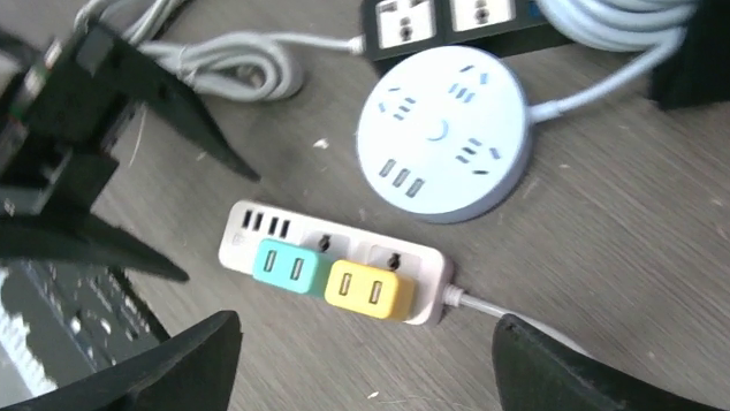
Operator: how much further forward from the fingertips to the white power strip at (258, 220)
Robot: approximately 16.4 cm
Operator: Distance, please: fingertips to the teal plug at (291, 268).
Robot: approximately 13.9 cm
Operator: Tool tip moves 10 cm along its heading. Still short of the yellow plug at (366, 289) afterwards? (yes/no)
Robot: no
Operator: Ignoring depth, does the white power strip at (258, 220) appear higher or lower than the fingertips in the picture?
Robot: higher
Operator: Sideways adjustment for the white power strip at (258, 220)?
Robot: 7.6 cm to the left
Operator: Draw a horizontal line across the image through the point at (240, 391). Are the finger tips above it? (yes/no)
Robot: yes
